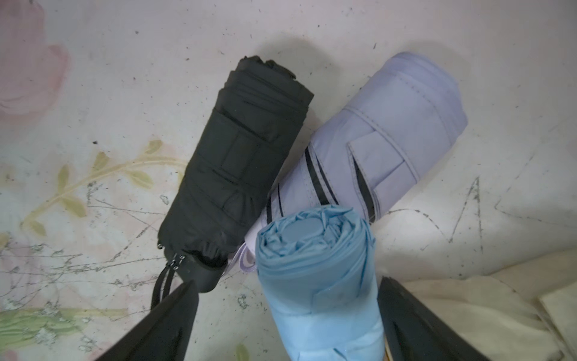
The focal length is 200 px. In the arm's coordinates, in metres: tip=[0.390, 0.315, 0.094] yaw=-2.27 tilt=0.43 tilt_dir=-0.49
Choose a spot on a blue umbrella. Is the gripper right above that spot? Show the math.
Blue umbrella: at (318, 281)
Going straight down, the gripper lands at: (286, 291)
Offset right in the picture: about 0.014 m
Offset up in the picture: about 0.009 m
Picture right, in the arm's axes = (cos(yaw), sin(yaw)) = (cos(-2.27), sin(-2.27)) = (-0.644, -0.765)
Picture up, in the arm's axes = (-sin(yaw), cos(yaw)) = (0.765, -0.644)
Move = offset right * picture right + offset up * picture up = 0.014 * (-0.644, -0.765) + 0.009 * (0.765, -0.644) = (-0.002, -0.017) m
Goal = tip + move = (0.390, 0.315) + (-0.002, -0.017) = (0.388, 0.298) m
Length of the move = sqrt((-0.002)^2 + (-0.017)^2) = 0.017 m
Lined up (within 0.02 m)? 0.017 < 0.02, so yes
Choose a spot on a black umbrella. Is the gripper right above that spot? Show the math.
Black umbrella: at (237, 162)
Going straight down, the gripper lands at: (286, 291)
Offset right in the picture: about -0.033 m
Offset up in the picture: about 0.057 m
Picture right, in the arm's axes = (cos(yaw), sin(yaw)) = (cos(-2.27), sin(-2.27)) = (-0.644, -0.765)
Picture up, in the arm's axes = (-sin(yaw), cos(yaw)) = (0.765, -0.644)
Move = offset right * picture right + offset up * picture up = -0.033 * (-0.644, -0.765) + 0.057 * (0.765, -0.644) = (0.065, -0.011) m
Goal = tip + move = (0.390, 0.315) + (0.065, -0.011) = (0.455, 0.304) m
Length of the move = sqrt(0.065^2 + (-0.011)^2) = 0.066 m
Lined up (within 0.02 m)? 0.066 >= 0.02, so no
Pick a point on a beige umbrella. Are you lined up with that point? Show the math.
Beige umbrella: at (462, 300)
Going straight down, the gripper lands at: (286, 291)
Offset right in the picture: about 0.104 m
Offset up in the picture: about -0.020 m
Picture right, in the arm's axes = (cos(yaw), sin(yaw)) = (cos(-2.27), sin(-2.27)) = (-0.644, -0.765)
Picture up, in the arm's axes = (-sin(yaw), cos(yaw)) = (0.765, -0.644)
Move = offset right * picture right + offset up * picture up = 0.104 * (-0.644, -0.765) + (-0.020) * (0.765, -0.644) = (-0.082, -0.067) m
Goal = tip + move = (0.390, 0.315) + (-0.082, -0.067) = (0.308, 0.248) m
Length of the move = sqrt((-0.082)^2 + (-0.067)^2) = 0.106 m
Lined up (within 0.02 m)? 0.106 >= 0.02, so no
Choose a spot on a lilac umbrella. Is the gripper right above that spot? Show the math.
Lilac umbrella: at (390, 124)
Going straight down, the gripper lands at: (286, 291)
Offset right in the picture: about 0.056 m
Offset up in the picture: about 0.077 m
Picture right, in the arm's axes = (cos(yaw), sin(yaw)) = (cos(-2.27), sin(-2.27)) = (-0.644, -0.765)
Picture up, in the arm's axes = (-sin(yaw), cos(yaw)) = (0.765, -0.644)
Move = offset right * picture right + offset up * picture up = 0.056 * (-0.644, -0.765) + 0.077 * (0.765, -0.644) = (0.023, -0.092) m
Goal = tip + move = (0.390, 0.315) + (0.023, -0.092) = (0.413, 0.223) m
Length of the move = sqrt(0.023^2 + (-0.092)^2) = 0.095 m
Lined up (within 0.02 m)? 0.095 >= 0.02, so no
